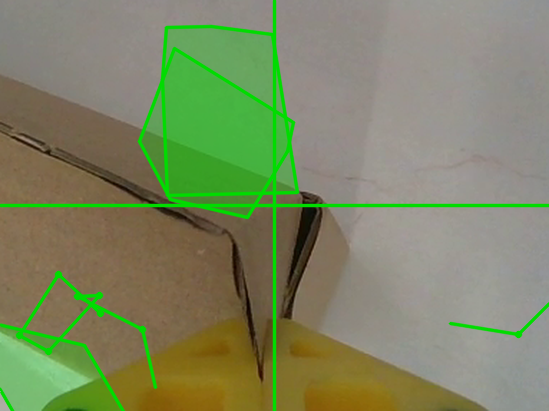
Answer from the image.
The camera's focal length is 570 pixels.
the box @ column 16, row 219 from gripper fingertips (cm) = 6.2
